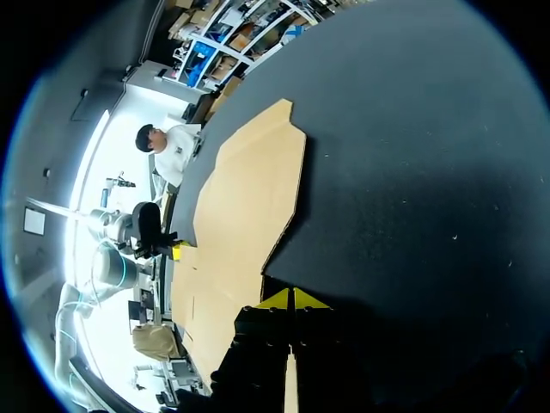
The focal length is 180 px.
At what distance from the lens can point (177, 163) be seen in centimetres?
127.3

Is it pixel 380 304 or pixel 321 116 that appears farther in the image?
pixel 321 116

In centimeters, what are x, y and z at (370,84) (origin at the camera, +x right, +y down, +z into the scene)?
(6.0, -9.9, 9.4)

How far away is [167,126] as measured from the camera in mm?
2267

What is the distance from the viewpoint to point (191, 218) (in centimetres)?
35.7

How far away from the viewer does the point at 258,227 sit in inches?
5.84

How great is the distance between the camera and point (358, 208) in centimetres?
8.9

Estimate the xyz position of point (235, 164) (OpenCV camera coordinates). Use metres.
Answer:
(-0.071, -0.074, 0.225)

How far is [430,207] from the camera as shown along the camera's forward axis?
62mm

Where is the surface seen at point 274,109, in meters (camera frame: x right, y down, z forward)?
(-0.017, -0.130, 0.184)

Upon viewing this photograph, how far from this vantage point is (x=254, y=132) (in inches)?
8.07

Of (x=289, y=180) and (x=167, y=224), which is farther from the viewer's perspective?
(x=167, y=224)

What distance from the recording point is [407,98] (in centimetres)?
7.3

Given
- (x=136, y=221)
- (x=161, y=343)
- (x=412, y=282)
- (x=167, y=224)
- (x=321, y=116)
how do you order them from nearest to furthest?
(x=412, y=282) → (x=321, y=116) → (x=136, y=221) → (x=167, y=224) → (x=161, y=343)

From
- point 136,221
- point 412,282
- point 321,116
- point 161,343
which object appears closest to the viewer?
point 412,282

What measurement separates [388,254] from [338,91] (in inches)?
5.10

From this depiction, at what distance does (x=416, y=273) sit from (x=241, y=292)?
13.7cm

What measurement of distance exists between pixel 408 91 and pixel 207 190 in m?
0.312

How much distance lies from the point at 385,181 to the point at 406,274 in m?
0.046

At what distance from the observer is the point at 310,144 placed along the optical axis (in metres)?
0.128

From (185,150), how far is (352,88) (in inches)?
61.26

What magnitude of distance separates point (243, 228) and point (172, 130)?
5.233 feet

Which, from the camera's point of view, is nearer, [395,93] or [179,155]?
[395,93]
